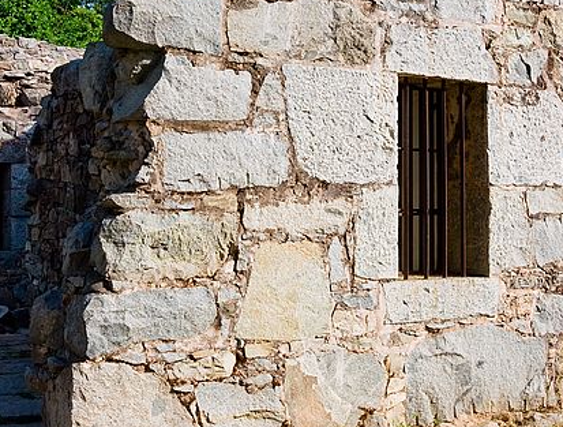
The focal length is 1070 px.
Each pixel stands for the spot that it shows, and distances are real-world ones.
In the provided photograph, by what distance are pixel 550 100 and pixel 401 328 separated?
177cm

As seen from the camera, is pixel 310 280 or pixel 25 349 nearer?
pixel 310 280

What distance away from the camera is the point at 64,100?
923cm

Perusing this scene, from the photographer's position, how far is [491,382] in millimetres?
6141

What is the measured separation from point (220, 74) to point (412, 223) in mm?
1631

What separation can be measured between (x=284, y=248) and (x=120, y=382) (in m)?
1.09

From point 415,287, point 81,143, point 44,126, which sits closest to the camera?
point 415,287

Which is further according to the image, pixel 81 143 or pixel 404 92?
pixel 81 143

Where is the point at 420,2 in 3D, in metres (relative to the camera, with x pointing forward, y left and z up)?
(5.97, -0.78, 1.18)

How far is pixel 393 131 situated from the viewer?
5.86m

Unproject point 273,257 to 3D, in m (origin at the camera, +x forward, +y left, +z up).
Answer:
(5.44, 0.04, -0.22)

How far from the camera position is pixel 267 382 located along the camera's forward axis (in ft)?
17.7

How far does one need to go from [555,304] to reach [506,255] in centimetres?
49

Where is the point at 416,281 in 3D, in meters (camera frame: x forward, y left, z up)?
(5.89, -0.75, -0.38)

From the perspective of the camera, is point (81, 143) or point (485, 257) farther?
point (81, 143)

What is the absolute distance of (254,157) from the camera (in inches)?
213

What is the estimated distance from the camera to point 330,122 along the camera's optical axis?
5.64 meters

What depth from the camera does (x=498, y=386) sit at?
6.17 metres

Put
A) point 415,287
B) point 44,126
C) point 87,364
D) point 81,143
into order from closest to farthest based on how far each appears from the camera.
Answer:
point 87,364
point 415,287
point 81,143
point 44,126

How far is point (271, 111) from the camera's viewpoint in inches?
216

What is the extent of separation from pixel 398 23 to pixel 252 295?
5.71 feet

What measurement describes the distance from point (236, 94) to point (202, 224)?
2.24 ft

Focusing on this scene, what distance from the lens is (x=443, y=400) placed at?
235 inches
